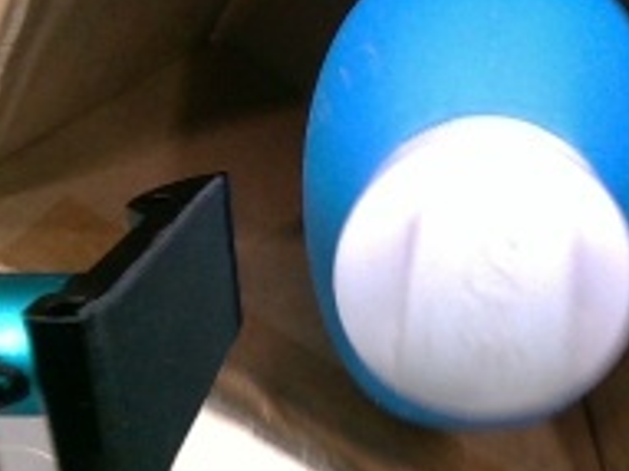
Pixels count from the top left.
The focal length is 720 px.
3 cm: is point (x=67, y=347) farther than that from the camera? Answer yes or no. Yes
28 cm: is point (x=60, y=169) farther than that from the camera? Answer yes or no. No
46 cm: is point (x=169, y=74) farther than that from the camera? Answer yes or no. No
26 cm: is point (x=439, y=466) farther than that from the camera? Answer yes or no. No
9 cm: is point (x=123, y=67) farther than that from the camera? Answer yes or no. Yes
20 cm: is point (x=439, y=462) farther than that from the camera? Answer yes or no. No
